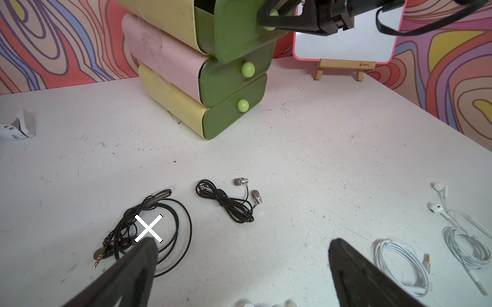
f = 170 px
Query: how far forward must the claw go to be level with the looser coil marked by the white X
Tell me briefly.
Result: About 102 millimetres, forward only.
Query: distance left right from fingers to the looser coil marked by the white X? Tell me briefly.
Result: Estimate: 134 millimetres left.
